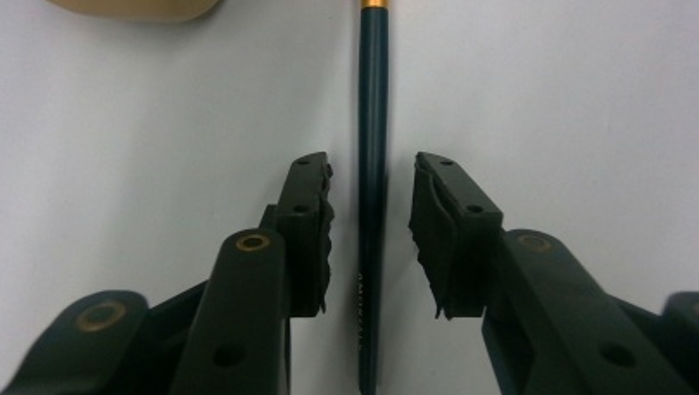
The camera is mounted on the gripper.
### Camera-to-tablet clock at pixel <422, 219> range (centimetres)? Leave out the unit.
Not found

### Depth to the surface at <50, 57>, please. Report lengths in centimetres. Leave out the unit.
10.6

